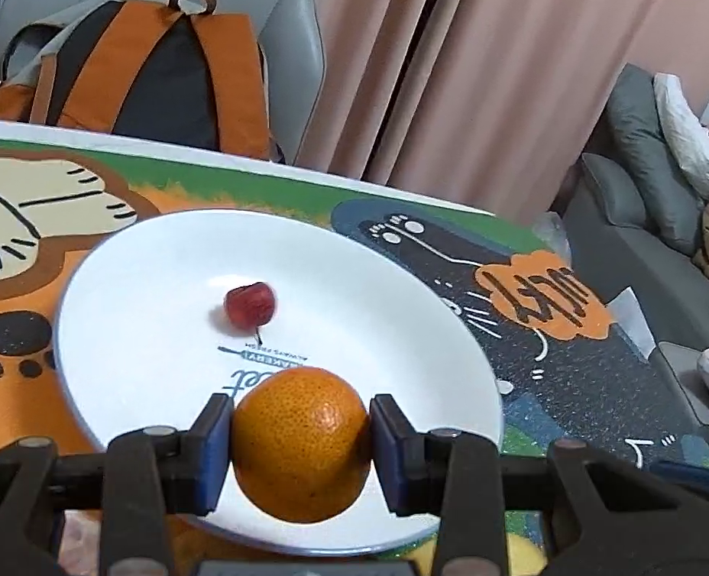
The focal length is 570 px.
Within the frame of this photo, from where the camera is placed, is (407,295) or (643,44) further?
(643,44)

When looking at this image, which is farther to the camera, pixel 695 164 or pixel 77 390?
pixel 695 164

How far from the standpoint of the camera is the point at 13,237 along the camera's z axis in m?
0.286

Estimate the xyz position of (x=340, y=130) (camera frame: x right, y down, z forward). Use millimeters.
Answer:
(-38, -461, 1621)

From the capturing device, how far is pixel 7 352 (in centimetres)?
22.5

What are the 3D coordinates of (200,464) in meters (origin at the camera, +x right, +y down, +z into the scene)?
(-0.028, 0.033, 0.100)

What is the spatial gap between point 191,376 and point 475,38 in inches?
61.01

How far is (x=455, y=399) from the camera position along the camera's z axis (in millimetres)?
274

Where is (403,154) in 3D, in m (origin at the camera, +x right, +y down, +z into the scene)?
(0.153, -0.411, 1.726)

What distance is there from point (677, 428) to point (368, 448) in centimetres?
35.4

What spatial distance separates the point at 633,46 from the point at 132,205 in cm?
202.6

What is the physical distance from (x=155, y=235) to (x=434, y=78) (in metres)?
1.477

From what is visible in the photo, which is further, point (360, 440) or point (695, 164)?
point (695, 164)

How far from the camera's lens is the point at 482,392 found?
10.65 inches

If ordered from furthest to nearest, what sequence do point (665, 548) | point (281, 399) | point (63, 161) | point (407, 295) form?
point (63, 161) > point (407, 295) > point (281, 399) > point (665, 548)

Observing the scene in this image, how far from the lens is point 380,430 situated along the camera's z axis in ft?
0.411

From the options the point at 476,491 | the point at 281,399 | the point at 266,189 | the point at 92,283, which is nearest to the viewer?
the point at 476,491

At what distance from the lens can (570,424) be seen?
1.106 ft

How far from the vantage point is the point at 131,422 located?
0.201 meters

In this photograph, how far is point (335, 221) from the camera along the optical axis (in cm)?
43.4

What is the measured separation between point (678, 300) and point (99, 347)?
1.695 meters

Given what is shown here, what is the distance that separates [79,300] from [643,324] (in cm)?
167.7

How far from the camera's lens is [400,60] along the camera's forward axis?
150.3cm
